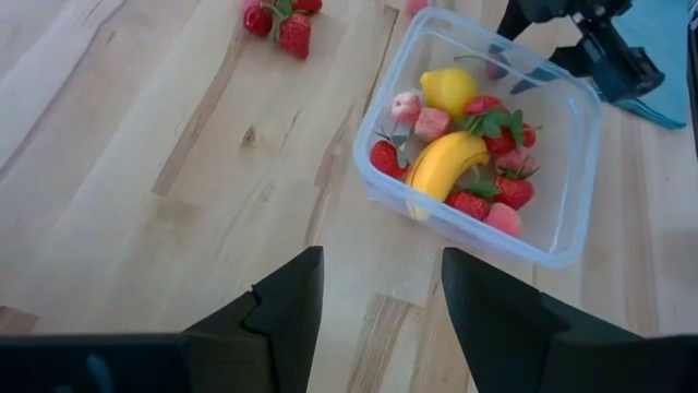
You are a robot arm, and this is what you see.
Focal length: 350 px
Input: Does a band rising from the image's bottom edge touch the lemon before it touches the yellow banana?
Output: No.
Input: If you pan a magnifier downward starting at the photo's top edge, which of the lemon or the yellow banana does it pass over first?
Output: The lemon.
